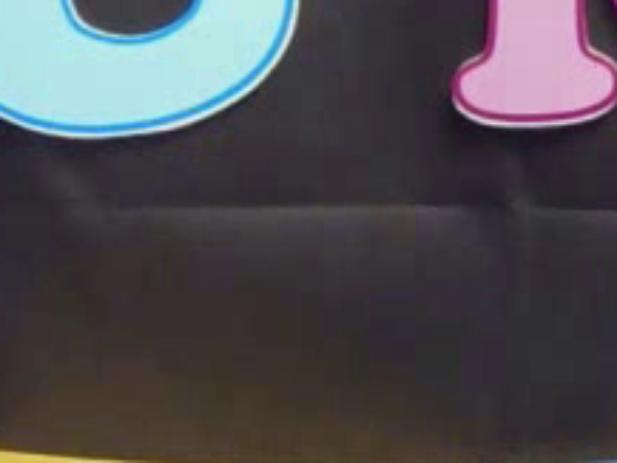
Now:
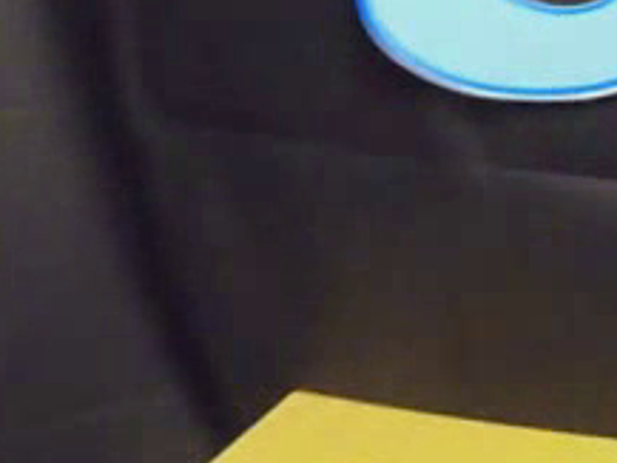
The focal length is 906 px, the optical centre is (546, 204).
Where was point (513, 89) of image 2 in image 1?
[102, 127]
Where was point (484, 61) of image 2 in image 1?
[70, 100]
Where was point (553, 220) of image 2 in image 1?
[168, 254]
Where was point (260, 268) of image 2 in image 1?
out of view
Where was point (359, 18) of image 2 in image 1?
out of view
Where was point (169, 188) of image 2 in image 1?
out of view
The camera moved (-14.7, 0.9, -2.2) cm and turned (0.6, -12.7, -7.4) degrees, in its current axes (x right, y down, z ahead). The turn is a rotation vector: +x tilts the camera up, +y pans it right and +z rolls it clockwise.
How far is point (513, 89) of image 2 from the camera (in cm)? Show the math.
In image 1: (102, 127)
Lens distortion: too large to triangulate
Estimated depth ≈ 68.4 cm
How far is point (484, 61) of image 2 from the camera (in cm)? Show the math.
In image 1: (70, 100)
Lens distortion: too large to triangulate
Estimated depth ≈ 68.2 cm
